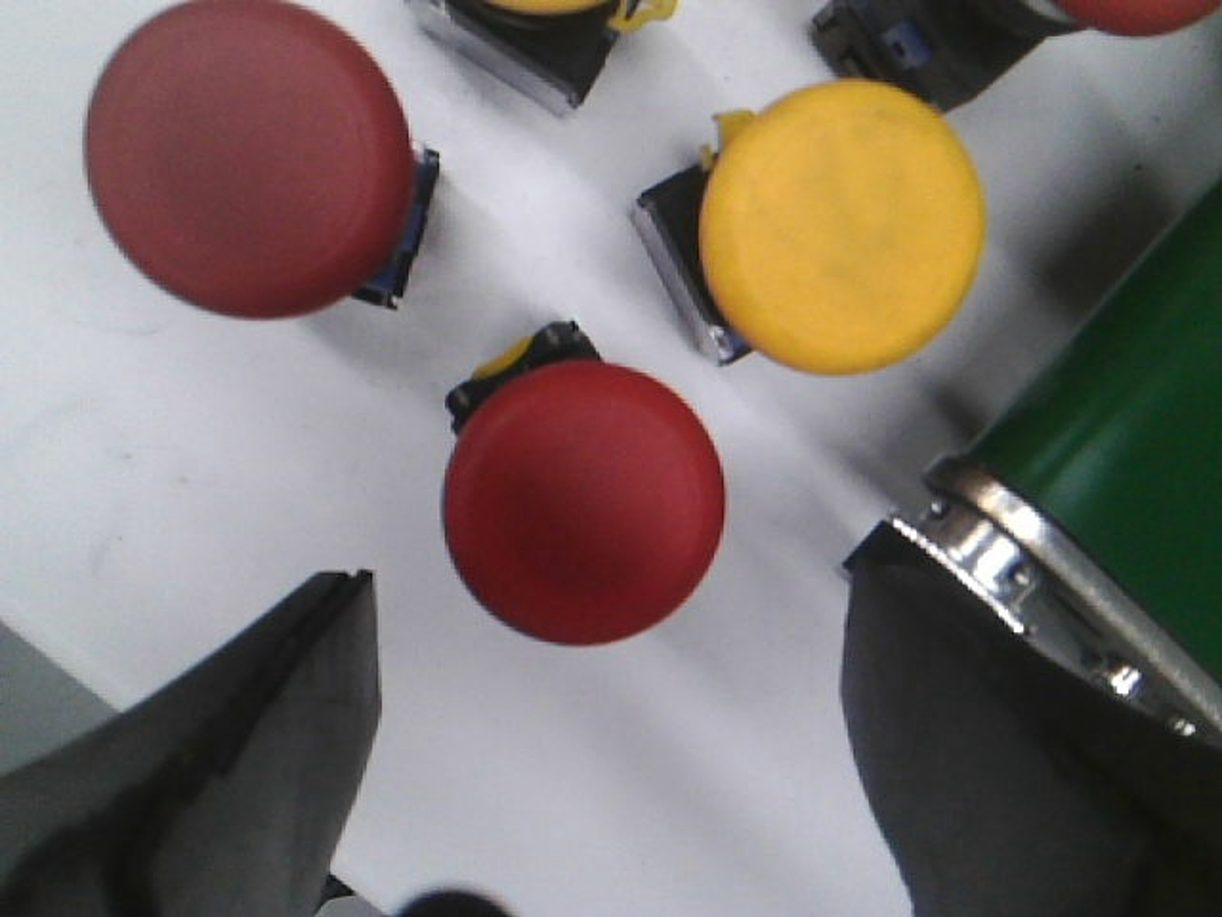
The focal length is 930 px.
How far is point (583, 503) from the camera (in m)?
0.12
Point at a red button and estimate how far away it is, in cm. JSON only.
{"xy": [249, 148], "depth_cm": 11.4}
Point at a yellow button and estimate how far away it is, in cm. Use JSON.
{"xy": [842, 214], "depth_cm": 12.5}
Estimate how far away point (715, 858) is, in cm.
21.5
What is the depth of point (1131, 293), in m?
0.14
